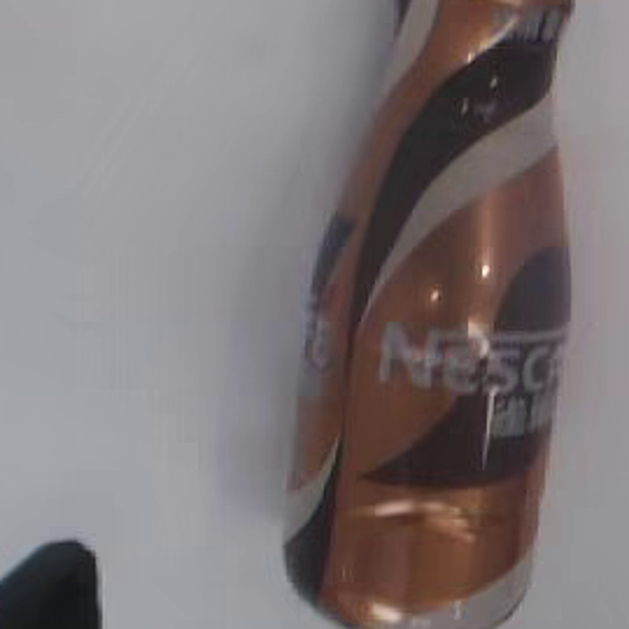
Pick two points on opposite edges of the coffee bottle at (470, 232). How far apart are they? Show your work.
Physical span ~ 4.9 cm
Edge pixels: (333, 215), (566, 245)
Span in the image = sqrt((566 - 333)**2 + (245 - 215)**2) = 235 px
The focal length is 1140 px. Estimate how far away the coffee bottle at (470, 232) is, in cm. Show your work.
Depth = focal length * physical span / span in the image = 1140 * 4.9 / 235 = 23.8 cm
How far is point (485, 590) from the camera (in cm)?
24.0
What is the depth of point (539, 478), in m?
0.244
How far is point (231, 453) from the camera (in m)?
0.285
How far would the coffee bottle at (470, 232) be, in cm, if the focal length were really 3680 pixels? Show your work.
Depth = focal length * physical span / span in the image = 3680 * 4.9 / 235 = 76.7 cm
